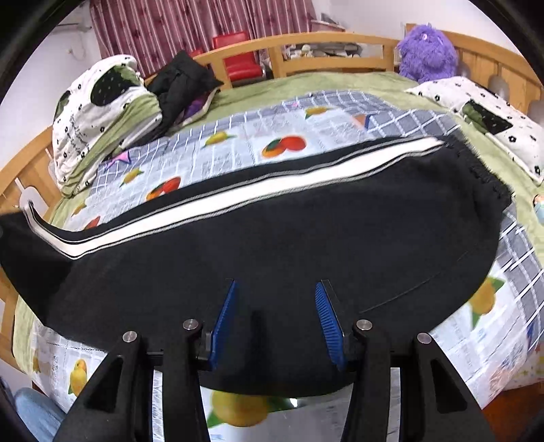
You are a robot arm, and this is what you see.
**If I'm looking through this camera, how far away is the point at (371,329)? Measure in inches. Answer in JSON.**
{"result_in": 2.8}

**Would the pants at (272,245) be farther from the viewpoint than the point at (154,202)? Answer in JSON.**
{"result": false}

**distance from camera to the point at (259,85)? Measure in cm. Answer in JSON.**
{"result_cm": 76.7}

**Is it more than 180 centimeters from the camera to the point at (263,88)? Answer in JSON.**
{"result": false}

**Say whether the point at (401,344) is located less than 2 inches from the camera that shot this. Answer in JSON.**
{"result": false}

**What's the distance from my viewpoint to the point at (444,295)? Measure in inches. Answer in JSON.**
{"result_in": 5.3}

